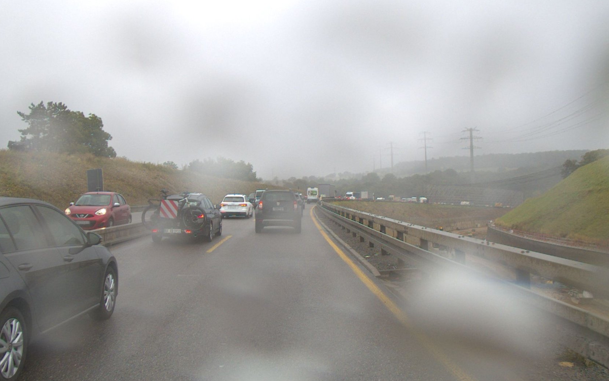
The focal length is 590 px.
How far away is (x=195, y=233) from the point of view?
1661 centimetres

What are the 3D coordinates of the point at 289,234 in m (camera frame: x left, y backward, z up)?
(0.56, -22.13, -1.56)

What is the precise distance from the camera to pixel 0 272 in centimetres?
429

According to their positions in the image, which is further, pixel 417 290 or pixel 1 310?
pixel 417 290

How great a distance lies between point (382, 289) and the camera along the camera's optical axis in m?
9.45

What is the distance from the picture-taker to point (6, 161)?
52.0 meters

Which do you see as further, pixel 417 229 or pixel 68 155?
pixel 68 155

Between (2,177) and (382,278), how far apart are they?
140 feet

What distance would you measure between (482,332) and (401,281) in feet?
15.4

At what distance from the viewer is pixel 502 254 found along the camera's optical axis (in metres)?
6.24

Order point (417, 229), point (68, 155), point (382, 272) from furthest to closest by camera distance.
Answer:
point (68, 155), point (382, 272), point (417, 229)

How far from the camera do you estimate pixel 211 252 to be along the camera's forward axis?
16.6 metres

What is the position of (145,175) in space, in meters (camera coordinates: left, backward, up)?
(4.44, -16.35, 0.40)

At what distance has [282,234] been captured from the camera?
21935 mm

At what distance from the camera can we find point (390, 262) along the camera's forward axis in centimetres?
1229

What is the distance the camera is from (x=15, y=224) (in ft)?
16.5

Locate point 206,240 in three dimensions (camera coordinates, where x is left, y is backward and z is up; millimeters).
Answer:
(2753, -16575, -1331)

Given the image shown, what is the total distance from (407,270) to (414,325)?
4529mm

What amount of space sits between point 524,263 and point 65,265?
4375mm

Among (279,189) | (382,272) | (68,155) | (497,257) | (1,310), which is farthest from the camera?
(68,155)

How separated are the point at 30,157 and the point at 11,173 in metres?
10.2

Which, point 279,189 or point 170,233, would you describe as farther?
point 279,189

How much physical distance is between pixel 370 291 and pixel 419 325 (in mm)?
2469
